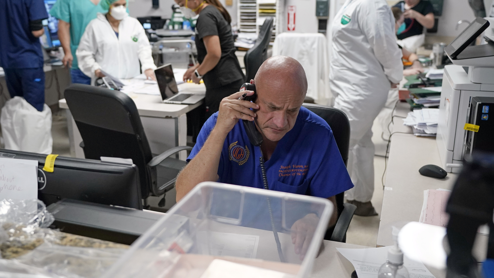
Q1. How much farther off is the laptop @ [173, 88] than the hand sanitizer bottle @ [393, 261]? Use a full sentence.
A1. The laptop @ [173, 88] is farther from the camera than the hand sanitizer bottle @ [393, 261] by 5.8 feet.

Q2. Need to know the nearer one: the spot at pixel [361, 147] or the medical chart paper @ [377, 259]. Use a full sentence.
A2. When the spot at pixel [361, 147] and the medical chart paper @ [377, 259] are compared by distance to the camera, the closer is the medical chart paper @ [377, 259].

Q3. Tell me the distance from the viewpoint to the spot at pixel [148, 117]. Use a full sentence.
A3. Along the camera's viewing axis, the spot at pixel [148, 117] is 9.1 feet out.

